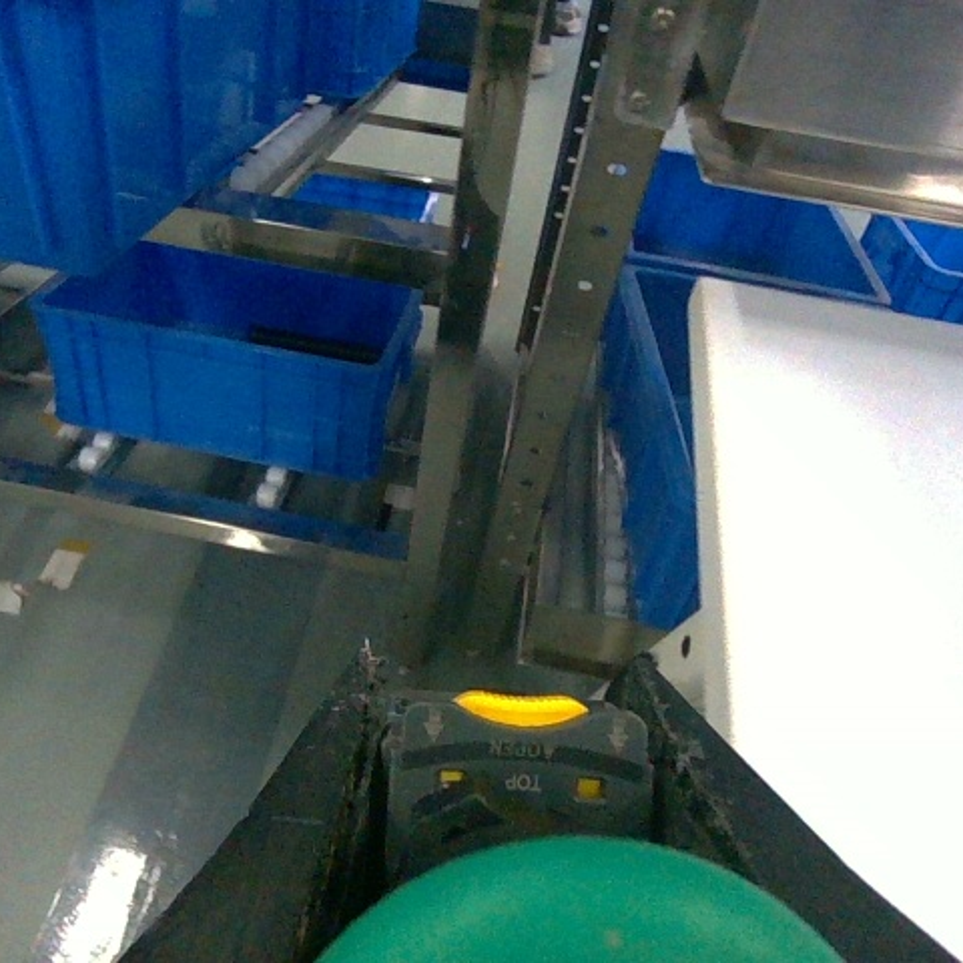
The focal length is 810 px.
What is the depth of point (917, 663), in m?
0.340
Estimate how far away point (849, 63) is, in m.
0.362
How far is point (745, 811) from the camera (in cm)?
7.2
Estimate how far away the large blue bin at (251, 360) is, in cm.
92.7
